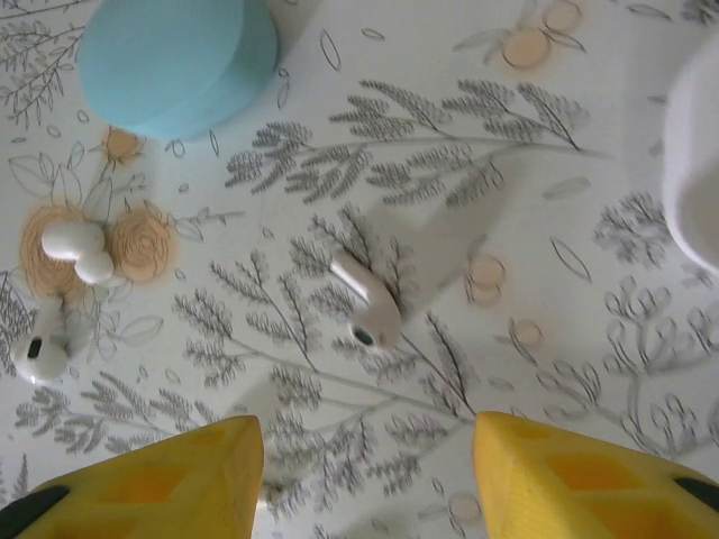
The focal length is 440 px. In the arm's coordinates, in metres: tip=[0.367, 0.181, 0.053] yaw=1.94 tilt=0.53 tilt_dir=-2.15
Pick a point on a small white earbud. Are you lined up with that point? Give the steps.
Small white earbud: at (375, 326)
Spot straight below the gripper: (408, 386)
Error right in the picture ~ -0.008 m
Error up in the picture ~ 0.018 m
Picture right, in the arm's axes = (cos(yaw), sin(yaw)) = (cos(1.94), sin(1.94)) = (-0.361, 0.933)
Picture up, in the arm's axes = (-sin(yaw), cos(yaw)) = (-0.933, -0.361)
Move = error right * picture right + error up * picture up = -0.008 * (-0.361, 0.933) + 0.018 * (-0.933, -0.361) = (-0.014, -0.014) m
Goal = tip + move = (0.367, 0.181) + (-0.014, -0.014) = (0.353, 0.167) m
Length of the move = sqrt((-0.014)**2 + (-0.014)**2) = 0.01980 m
Lined up (within 0.02 m)? 0.01980 < 0.02, so yes
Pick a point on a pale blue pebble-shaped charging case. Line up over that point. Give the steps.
Pale blue pebble-shaped charging case: at (171, 67)
Spot straight below the gripper: (408, 386)
Error right in the picture ~ -0.058 m
Error up in the picture ~ 0.091 m
Picture right, in the arm's axes = (cos(yaw), sin(yaw)) = (cos(1.94), sin(1.94)) = (-0.361, 0.933)
Picture up, in the arm's axes = (-sin(yaw), cos(yaw)) = (-0.933, -0.361)
Move = error right * picture right + error up * picture up = -0.058 * (-0.361, 0.933) + 0.091 * (-0.933, -0.361) = (-0.064, -0.087) m
Goal = tip + move = (0.367, 0.181) + (-0.064, -0.087) = (0.303, 0.094) m
Length of the move = sqrt((-0.064)**2 + (-0.087)**2) = 0.108 m
Already lined up (within 0.02 m)? 0.108 >= 0.02, so no
